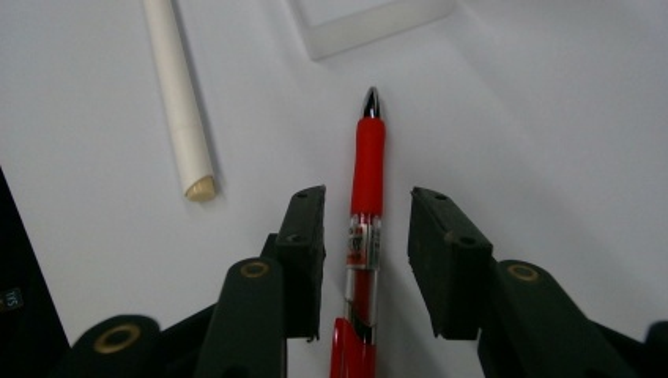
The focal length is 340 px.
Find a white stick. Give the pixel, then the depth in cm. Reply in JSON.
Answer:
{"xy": [178, 95], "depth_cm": 14.7}

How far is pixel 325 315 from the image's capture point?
12.3 cm

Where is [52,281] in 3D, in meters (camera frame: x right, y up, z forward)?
(-0.111, -0.037, 0.135)

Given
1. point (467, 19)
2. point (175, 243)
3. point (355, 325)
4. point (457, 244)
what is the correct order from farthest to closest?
point (467, 19), point (175, 243), point (355, 325), point (457, 244)

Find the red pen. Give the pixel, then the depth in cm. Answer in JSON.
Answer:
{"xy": [369, 158], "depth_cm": 13.1}

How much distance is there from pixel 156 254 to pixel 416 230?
10.3cm

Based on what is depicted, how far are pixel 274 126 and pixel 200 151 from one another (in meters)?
0.032

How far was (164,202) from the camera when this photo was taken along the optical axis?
0.464 feet

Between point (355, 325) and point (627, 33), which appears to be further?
point (627, 33)

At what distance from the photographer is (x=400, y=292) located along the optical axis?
12.4 cm

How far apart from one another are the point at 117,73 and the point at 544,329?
19.2 cm

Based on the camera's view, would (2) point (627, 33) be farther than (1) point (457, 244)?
Yes

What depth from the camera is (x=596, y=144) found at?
0.135 meters

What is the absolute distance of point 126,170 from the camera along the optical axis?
0.147 metres

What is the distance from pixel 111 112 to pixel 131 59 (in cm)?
2.9

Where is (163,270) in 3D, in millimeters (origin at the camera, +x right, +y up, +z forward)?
(-66, -32, 133)

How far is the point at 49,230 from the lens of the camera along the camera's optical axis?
141mm

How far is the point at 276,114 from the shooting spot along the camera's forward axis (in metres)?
0.150

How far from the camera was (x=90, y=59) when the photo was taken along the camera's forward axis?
167 millimetres
